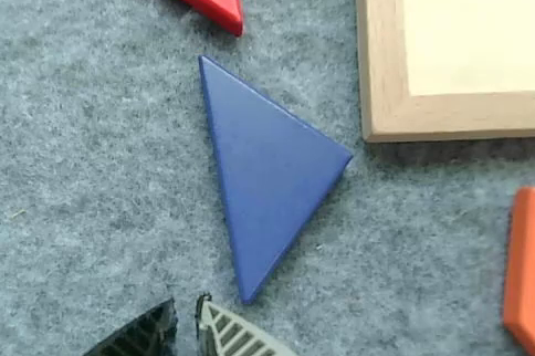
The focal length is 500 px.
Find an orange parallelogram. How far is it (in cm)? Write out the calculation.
Position in the image: (533, 275)
Edges: (530, 187), (530, 355)
Size in the image = 355 - 187 = 168 px
Actual size ~ 4.2 cm
Distance from the camera = focal length * actual size / size in the image = 500 * 4.2 / 168 = 12.5 cm
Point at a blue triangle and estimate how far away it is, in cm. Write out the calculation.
Position in the image: (264, 187)
Edges: (219, 180), (350, 156)
Size in the image = sqrt((350 - 219)**2 + (180 - 156)**2) = 133 px
Actual size ~ 3.3 cm
Distance from the camera = focal length * actual size / size in the image = 500 * 3.3 / 133 = 12.4 cm
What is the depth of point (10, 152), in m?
0.138
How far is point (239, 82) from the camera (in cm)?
12.8
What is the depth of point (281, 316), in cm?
13.2
